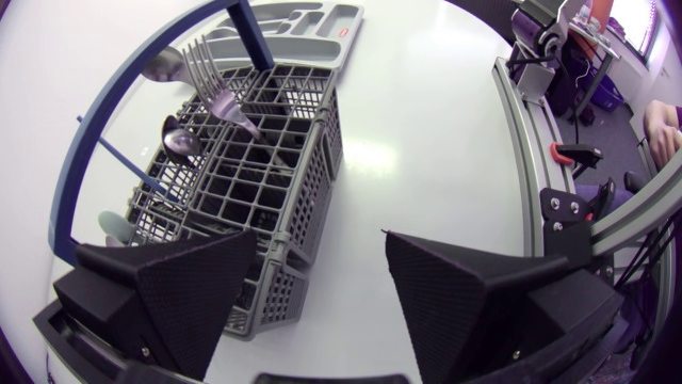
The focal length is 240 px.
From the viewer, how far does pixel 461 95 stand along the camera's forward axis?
1.099ft

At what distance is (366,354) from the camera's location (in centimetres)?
18.3

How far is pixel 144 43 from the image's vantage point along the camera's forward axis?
8.7 centimetres

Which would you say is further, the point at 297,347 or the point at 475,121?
the point at 475,121

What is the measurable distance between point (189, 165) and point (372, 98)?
0.893 ft

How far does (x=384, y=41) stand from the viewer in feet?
1.415

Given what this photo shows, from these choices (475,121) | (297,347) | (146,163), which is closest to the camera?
(297,347)

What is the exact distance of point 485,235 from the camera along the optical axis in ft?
0.742

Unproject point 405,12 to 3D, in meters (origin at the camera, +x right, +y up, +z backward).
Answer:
(0.195, 0.423, -0.508)

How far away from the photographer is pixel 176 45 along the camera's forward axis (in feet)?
1.987

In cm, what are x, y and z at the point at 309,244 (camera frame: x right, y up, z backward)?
(-1.9, -6.2, -20.6)

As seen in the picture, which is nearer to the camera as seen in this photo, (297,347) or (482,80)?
(297,347)

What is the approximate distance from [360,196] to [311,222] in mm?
84

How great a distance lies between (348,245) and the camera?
0.243 meters

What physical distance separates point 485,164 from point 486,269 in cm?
28.2

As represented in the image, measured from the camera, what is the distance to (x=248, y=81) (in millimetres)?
208

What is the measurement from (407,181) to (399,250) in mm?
194

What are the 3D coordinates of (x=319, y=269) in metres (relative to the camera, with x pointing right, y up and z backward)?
(-0.012, -0.097, -0.234)

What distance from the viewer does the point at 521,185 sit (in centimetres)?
24.2

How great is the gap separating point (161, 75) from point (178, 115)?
51mm

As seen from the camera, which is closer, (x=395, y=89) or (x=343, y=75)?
(x=395, y=89)

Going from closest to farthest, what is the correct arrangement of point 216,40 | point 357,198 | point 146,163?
1. point 357,198
2. point 146,163
3. point 216,40

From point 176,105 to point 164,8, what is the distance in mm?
454
